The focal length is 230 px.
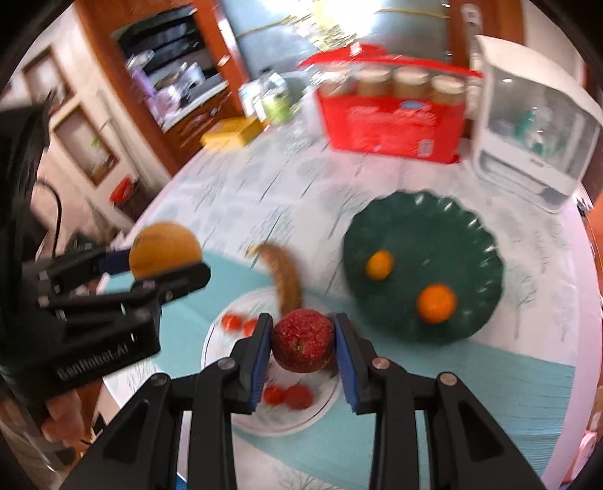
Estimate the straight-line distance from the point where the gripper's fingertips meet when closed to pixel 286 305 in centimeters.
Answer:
15.6

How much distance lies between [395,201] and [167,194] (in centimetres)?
59.3

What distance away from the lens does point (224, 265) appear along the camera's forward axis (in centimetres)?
37.5

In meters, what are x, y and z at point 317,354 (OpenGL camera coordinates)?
(0.007, -0.045, -0.103)

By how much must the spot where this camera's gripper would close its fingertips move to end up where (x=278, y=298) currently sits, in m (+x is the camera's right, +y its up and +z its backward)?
(-0.032, -0.015, -0.165)

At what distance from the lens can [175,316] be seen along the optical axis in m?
0.344

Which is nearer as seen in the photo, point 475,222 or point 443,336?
point 443,336

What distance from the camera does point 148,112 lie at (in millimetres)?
898

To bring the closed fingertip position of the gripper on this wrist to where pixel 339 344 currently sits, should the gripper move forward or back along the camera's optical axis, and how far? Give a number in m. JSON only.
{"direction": "back", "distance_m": 0.023}

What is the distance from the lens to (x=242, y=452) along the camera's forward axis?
8.40 inches

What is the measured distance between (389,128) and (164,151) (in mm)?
1309

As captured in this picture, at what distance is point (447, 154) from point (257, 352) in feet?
1.593

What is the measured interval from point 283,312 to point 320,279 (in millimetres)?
74

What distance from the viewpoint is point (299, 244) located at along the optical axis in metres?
0.364

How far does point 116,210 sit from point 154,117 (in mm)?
727

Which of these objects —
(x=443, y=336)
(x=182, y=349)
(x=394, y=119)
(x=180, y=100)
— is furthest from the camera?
(x=180, y=100)

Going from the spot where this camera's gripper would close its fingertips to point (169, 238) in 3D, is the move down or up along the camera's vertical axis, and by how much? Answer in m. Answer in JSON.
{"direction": "up", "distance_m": 0.049}

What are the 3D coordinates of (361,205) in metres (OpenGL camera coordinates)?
(0.100, 0.091, -0.376)

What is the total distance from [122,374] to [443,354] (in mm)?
539

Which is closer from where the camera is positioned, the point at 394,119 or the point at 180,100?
the point at 394,119

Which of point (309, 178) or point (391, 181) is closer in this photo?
point (391, 181)

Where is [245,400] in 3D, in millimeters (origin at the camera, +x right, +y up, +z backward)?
(-19, -48, -65)

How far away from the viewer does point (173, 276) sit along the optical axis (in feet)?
0.372

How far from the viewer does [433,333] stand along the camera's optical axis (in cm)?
22.8

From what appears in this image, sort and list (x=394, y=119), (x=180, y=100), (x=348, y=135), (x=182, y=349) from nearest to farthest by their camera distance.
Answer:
(x=182, y=349) → (x=394, y=119) → (x=348, y=135) → (x=180, y=100)

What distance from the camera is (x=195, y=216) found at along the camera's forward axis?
46.9cm

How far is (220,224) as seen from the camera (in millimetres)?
433
